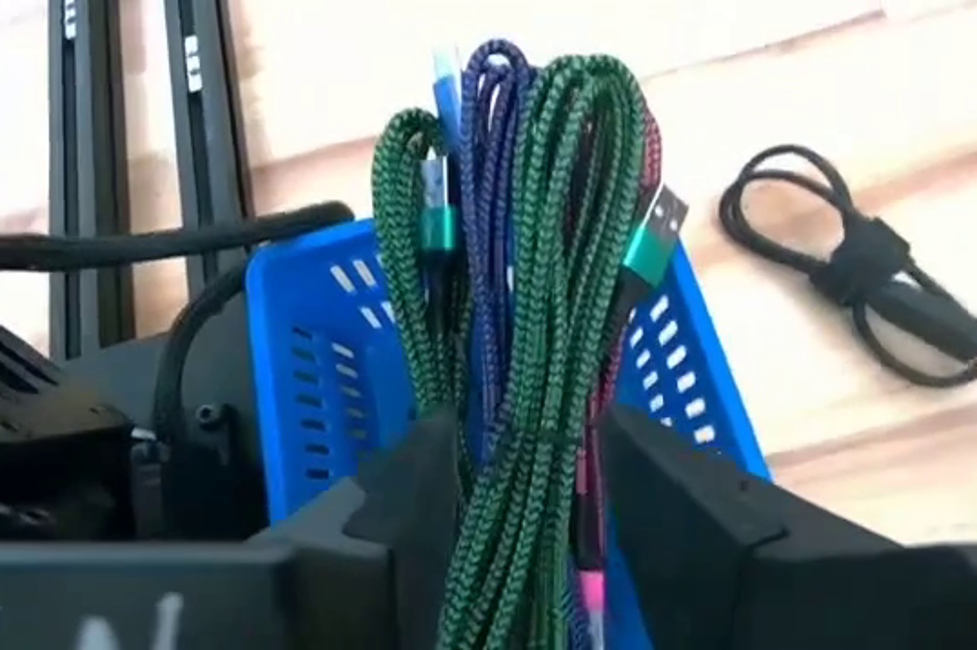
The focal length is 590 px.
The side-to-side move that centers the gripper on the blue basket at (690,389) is 5 cm right.
